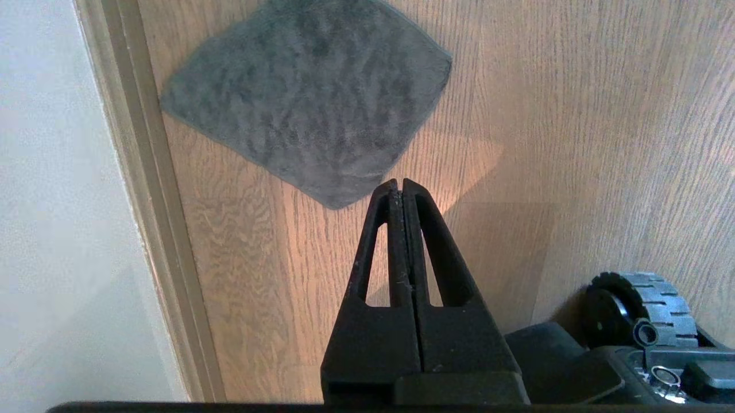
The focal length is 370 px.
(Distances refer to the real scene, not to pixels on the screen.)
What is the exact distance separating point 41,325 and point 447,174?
1.424 feet

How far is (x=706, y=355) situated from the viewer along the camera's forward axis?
36.3 centimetres

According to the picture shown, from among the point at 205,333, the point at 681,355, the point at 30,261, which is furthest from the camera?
the point at 205,333

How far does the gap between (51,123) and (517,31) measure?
456mm

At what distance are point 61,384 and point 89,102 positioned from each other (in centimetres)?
26.0

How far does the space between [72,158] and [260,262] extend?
10.15 inches

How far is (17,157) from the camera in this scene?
28.2 centimetres

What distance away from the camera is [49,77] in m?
0.307

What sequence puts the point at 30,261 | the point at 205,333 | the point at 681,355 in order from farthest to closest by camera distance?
1. the point at 205,333
2. the point at 681,355
3. the point at 30,261

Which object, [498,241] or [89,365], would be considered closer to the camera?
[89,365]

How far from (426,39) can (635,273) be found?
0.398 m

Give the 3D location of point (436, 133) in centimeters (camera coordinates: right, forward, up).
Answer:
(8.4, 45.5, 9.8)

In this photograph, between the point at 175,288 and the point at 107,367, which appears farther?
the point at 175,288

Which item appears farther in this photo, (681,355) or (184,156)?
(184,156)

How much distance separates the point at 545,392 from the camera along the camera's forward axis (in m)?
0.366

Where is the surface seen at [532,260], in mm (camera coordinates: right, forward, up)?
(234, 530, -66)

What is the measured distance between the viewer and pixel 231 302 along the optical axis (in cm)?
56.2

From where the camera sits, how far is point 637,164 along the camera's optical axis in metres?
0.468

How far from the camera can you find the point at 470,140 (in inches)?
18.09

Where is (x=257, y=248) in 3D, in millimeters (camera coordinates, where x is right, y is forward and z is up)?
(-153, 522, -48)

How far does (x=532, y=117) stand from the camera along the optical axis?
0.446 metres

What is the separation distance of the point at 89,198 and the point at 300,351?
377 mm

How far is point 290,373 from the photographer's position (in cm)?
62.3
